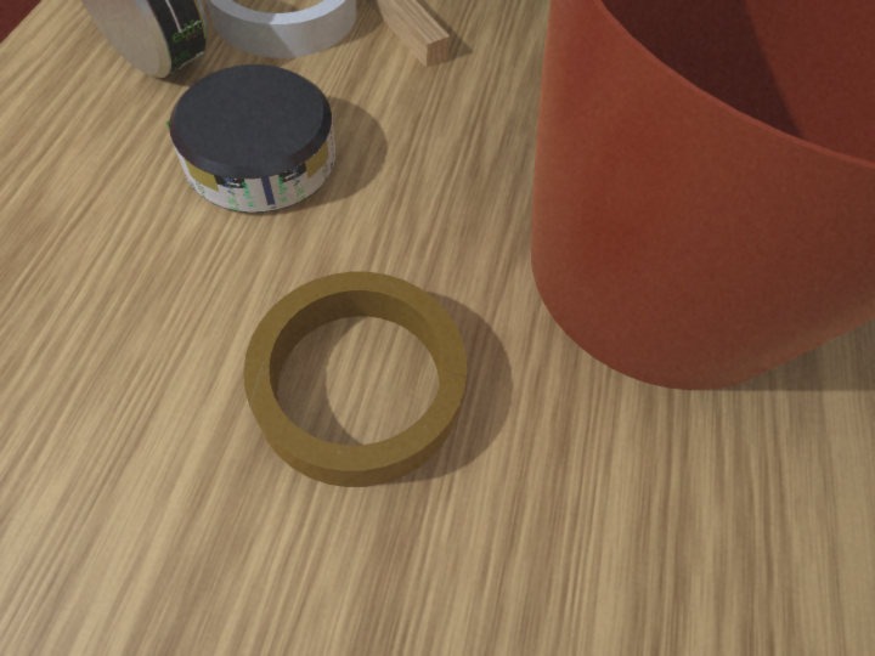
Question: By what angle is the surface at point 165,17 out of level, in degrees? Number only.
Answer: 77

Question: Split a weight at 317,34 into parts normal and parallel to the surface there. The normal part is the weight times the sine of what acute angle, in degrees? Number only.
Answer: 0

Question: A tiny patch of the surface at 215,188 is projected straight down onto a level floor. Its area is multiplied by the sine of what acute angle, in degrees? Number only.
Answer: 0

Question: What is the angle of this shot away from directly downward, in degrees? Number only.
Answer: 30

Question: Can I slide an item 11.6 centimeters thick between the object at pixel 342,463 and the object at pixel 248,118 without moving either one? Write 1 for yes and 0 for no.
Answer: 0

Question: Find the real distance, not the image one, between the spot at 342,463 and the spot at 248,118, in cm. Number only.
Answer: 19.2

